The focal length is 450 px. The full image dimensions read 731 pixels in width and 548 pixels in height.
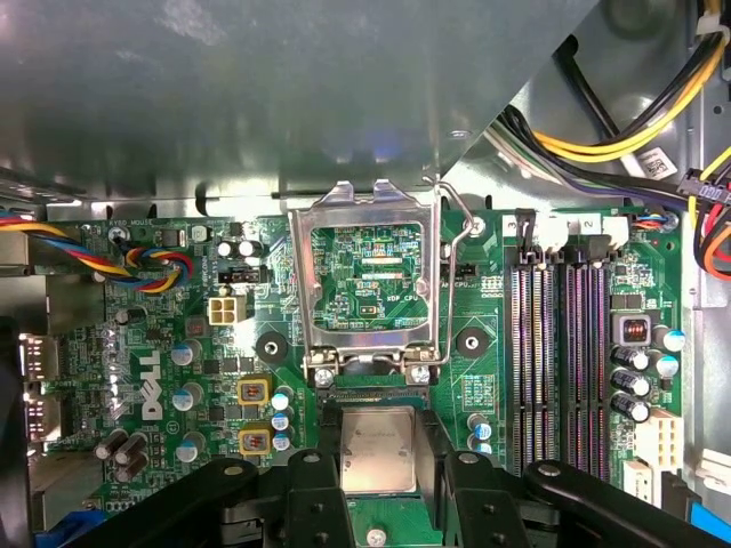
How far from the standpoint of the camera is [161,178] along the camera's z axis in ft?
0.456

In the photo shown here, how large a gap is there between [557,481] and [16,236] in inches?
6.65

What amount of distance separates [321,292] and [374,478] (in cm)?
7.1

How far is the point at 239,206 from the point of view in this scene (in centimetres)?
17.6

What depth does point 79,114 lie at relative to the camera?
8.1 cm

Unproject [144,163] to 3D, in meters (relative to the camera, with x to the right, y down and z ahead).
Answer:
(-0.058, -0.031, 0.119)

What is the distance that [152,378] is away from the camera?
0.170 m

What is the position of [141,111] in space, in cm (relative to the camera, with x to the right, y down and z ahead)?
(-4.0, -3.1, 8.0)

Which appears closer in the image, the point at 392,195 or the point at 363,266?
the point at 392,195

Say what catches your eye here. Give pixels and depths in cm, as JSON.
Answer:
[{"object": "green motherboard", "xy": [161, 344], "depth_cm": 17.0}, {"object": "cpu", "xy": [377, 449], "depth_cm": 16.4}]

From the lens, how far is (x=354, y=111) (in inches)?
3.29

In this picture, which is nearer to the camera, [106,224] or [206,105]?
[206,105]

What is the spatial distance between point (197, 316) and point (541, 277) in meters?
0.127

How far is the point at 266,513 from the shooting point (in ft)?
0.328

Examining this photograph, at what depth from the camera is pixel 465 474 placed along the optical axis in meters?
0.103

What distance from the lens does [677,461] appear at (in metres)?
0.161

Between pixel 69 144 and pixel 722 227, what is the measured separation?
0.597ft

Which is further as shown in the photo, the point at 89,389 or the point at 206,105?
the point at 89,389
